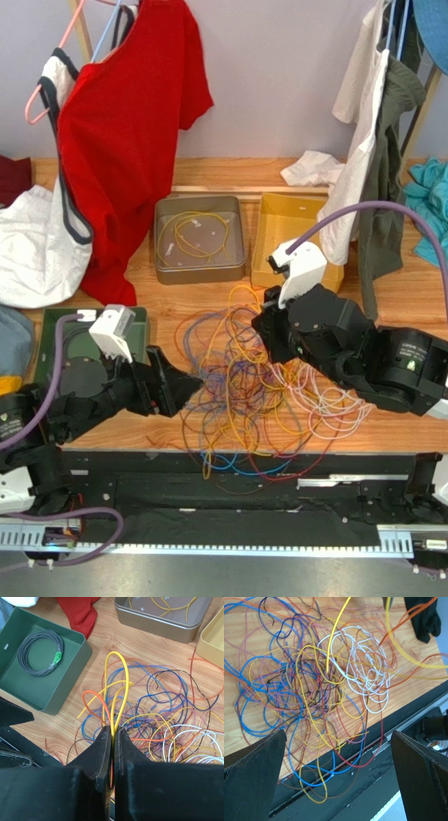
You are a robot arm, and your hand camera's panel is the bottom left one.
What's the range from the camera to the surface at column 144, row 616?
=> It's roughly 0.402 meters from the lens.
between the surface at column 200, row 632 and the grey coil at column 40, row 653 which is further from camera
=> Farther: the grey coil at column 40, row 653
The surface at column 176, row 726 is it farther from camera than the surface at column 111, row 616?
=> no
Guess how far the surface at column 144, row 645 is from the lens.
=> Depth: 0.445 meters.
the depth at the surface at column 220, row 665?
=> 0.390 meters, roughly.
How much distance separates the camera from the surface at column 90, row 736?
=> The depth is 0.425 meters.
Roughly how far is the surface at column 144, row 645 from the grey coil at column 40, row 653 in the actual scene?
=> Looks like 0.254 meters.
